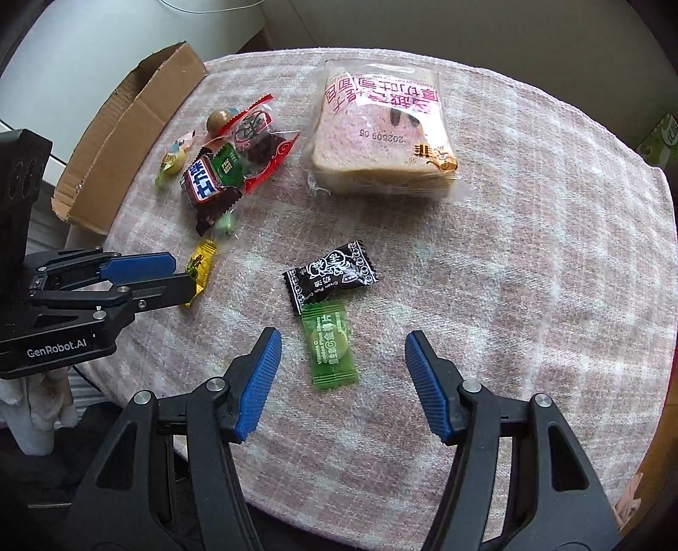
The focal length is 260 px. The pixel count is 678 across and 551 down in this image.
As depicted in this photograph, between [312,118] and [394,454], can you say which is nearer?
[394,454]

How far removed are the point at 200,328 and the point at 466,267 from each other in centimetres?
17.5

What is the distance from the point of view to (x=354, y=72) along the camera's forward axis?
0.132 m

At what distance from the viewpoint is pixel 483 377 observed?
119 millimetres

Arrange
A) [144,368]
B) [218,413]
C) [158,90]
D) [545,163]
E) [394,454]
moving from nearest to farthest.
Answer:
[218,413] < [394,454] < [545,163] < [144,368] < [158,90]

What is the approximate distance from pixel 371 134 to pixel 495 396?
0.125 metres

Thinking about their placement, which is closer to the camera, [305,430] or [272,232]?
[305,430]

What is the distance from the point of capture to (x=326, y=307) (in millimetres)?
141

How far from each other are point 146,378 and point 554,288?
30.6 centimetres

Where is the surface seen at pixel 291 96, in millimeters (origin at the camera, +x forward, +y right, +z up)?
(194, -44, 152)

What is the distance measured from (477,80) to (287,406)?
29.5 centimetres

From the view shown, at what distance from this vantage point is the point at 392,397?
127mm

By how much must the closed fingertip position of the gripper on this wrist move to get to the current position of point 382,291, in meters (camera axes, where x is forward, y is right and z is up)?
(0.015, 0.022, 0.023)

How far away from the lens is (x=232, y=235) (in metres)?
0.169

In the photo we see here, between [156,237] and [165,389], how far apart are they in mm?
126

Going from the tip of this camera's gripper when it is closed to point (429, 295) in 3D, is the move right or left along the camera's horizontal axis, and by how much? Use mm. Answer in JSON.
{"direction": "right", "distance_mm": 48}

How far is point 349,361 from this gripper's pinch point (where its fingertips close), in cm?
1.5

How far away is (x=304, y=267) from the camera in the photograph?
0.147m

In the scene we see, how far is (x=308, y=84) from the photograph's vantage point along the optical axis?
0.637 ft

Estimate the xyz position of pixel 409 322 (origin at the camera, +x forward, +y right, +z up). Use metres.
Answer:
(0.136, 0.037, -0.030)

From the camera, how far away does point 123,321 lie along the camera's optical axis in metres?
0.089

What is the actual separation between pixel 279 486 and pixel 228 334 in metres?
0.110

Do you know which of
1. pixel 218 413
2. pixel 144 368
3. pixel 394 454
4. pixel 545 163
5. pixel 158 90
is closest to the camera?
pixel 218 413

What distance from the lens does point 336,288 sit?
0.458 feet

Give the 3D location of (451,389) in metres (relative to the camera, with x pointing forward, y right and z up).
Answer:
(0.073, 0.036, -0.040)

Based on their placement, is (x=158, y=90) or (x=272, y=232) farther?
(x=158, y=90)

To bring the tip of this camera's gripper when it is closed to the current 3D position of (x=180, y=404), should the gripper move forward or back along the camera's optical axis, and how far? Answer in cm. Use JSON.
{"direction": "back", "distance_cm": 6.4}
